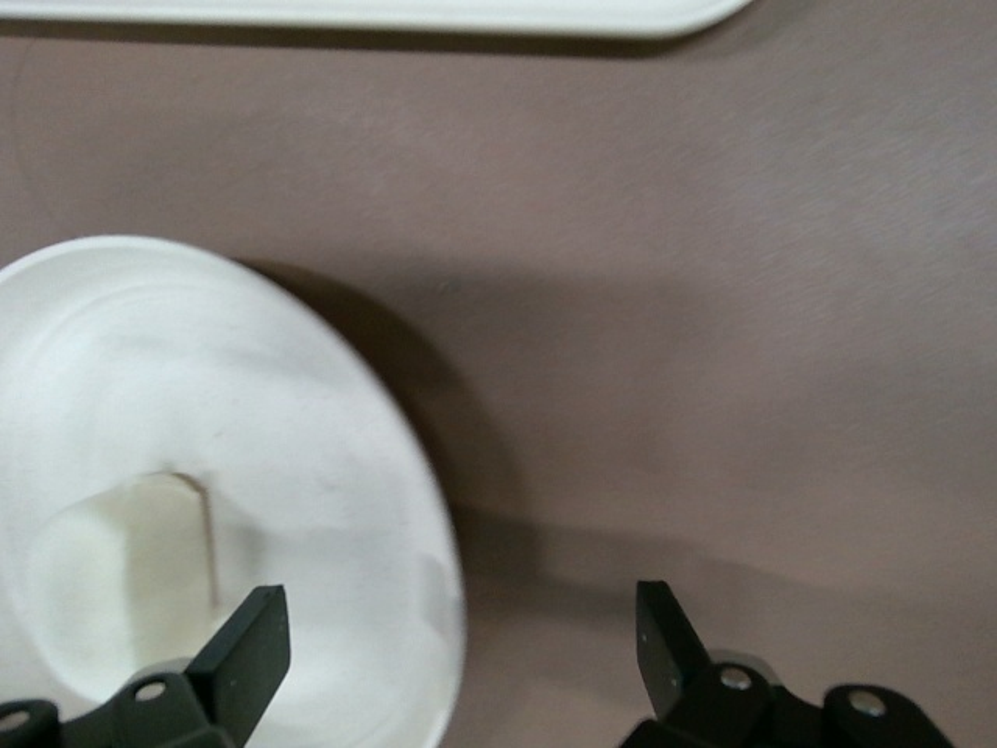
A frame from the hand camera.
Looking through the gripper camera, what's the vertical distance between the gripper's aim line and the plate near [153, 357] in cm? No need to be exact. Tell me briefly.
Roughly 6cm up.
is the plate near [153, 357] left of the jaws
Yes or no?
yes
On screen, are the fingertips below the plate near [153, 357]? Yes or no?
Yes.
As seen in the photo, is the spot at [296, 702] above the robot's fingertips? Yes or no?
No.
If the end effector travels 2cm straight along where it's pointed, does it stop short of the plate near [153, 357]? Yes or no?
yes
